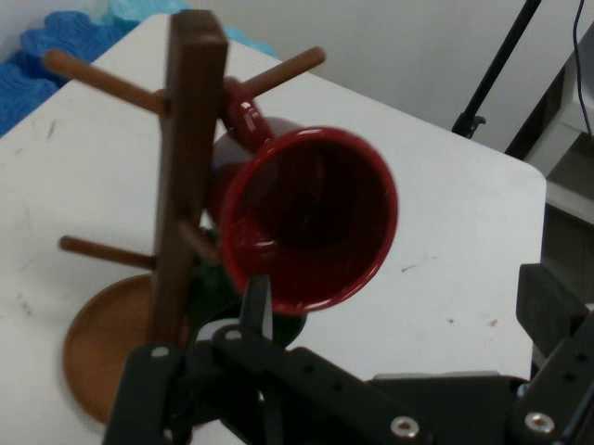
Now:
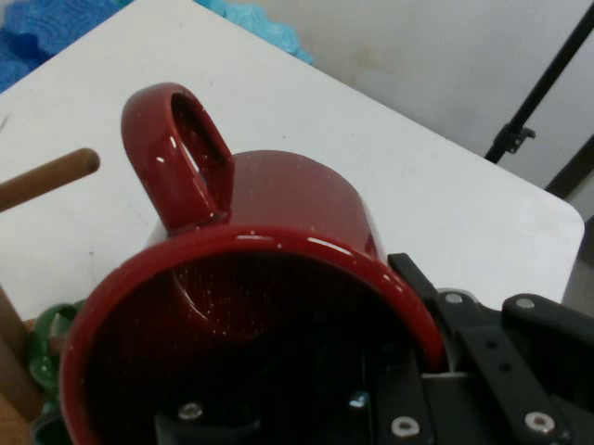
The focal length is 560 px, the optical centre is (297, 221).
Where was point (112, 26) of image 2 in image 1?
[127, 44]
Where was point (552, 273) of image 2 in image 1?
[528, 215]
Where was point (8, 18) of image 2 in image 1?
[25, 44]
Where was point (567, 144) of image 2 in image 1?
[501, 137]
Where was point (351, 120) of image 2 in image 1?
[345, 110]
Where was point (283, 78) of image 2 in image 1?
hidden
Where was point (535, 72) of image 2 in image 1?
[469, 77]
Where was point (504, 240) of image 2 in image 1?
[487, 194]
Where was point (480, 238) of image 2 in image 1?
[468, 194]
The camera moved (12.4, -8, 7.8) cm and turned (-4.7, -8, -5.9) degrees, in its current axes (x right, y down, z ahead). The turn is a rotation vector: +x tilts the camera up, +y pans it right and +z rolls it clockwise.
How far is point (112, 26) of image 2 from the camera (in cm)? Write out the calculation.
In image 1: (127, 44)
Lens distortion: small
With the camera's turn undone = (127, 44) rotated by (4.7, 8, 5.9) degrees = (227, -15)
Disparity in x = 227 − 112 = 115 px
Pixels from centre = 227 − 297 = -70 px
Depth = (focal length × move right − pixels from centre × move ahead) / disparity = (560 × 12.4 − (-70) × 7.8) / 115 = (6944 − (-546)) / 115 = 7490 / 115 = 65.1 cm
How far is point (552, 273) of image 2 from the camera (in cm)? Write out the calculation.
In image 1: (528, 215)
Lens distortion: small
With the camera's turn undone = (528, 215) rotated by (4.7, 8, 5.9) degrees = (628, 197)
Disparity in x = 628 − 552 = 76 px
Pixels from centre = 628 − 297 = 331 px
Depth = (focal length × move right − pixels from centre × move ahead) / disparity = (560 × 12.4 − 331 × 7.8) / 76 = (6944 − 2581.8) / 76 = 4362.2 / 76 = 57.4 cm
